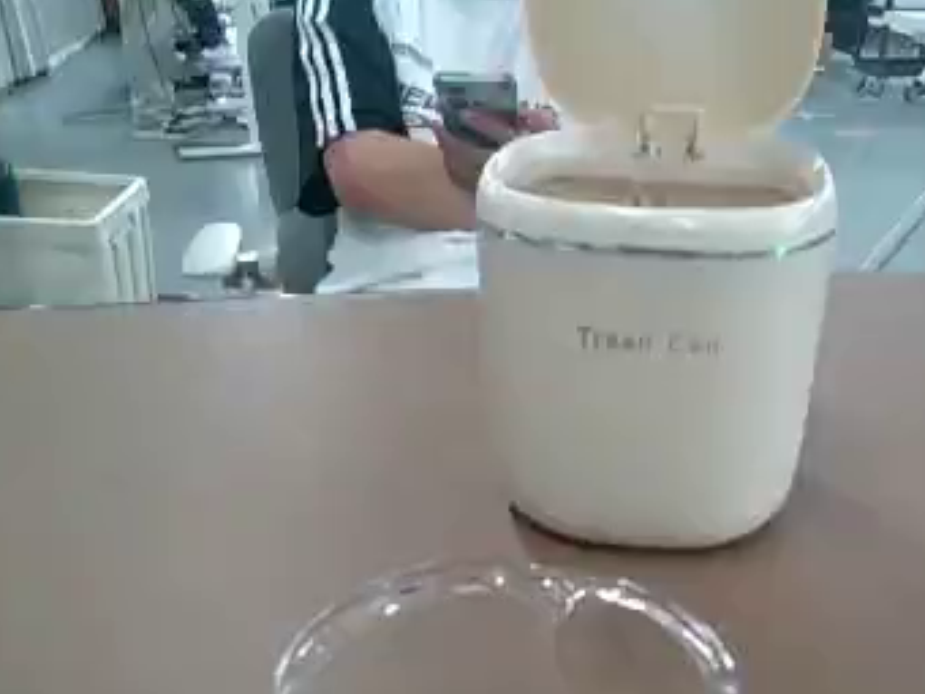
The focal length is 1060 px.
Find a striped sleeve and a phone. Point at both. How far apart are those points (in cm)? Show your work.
Striped sleeve: at (346, 80), depth ≈ 113.7 cm
Phone: at (461, 93), depth ≈ 99.2 cm
Offset in the image plane ≈ 15.8 cm
Depth offset = 113.7 − 99.2 = 14.5 cm
Straight-line distance = √(offset in the image plane² + depth offset²) = √(15.8² + 14.5²) = 21.4 cm
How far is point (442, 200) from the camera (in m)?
1.101
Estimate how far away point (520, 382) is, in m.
0.390
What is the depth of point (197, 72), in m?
5.416
